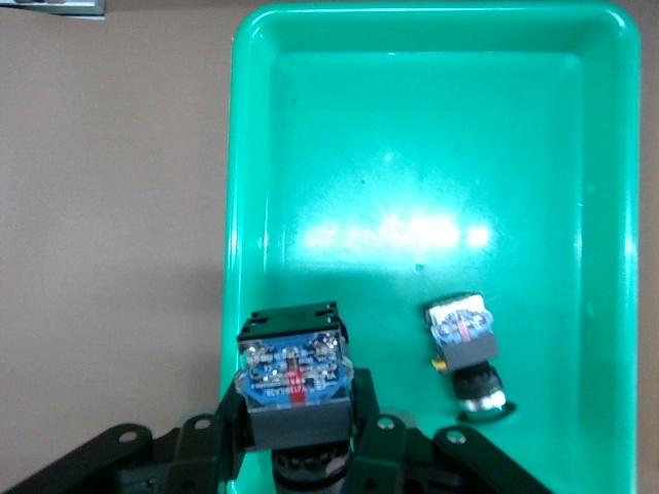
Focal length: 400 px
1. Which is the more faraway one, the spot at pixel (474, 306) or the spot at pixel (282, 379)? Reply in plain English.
The spot at pixel (474, 306), by depth.
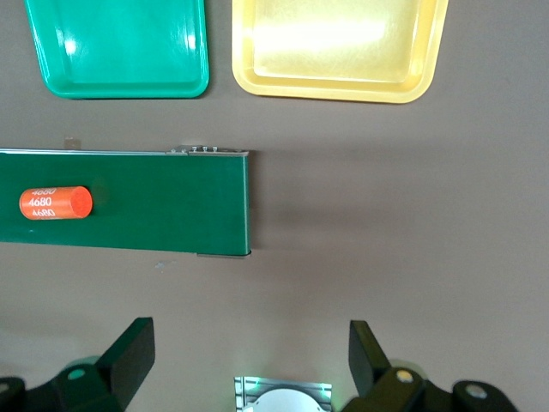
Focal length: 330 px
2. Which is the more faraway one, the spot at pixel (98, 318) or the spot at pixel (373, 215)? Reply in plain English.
The spot at pixel (98, 318), by depth.
